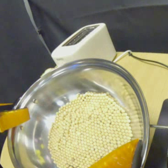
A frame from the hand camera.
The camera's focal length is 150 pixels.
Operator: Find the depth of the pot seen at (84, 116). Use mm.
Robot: 247mm
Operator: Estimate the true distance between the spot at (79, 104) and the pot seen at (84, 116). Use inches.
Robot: 1.2in
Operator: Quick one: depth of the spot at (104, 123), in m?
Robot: 0.217m
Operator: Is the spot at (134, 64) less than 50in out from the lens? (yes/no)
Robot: Yes
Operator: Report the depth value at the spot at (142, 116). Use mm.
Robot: 134mm
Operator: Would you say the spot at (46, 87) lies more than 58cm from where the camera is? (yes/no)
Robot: No
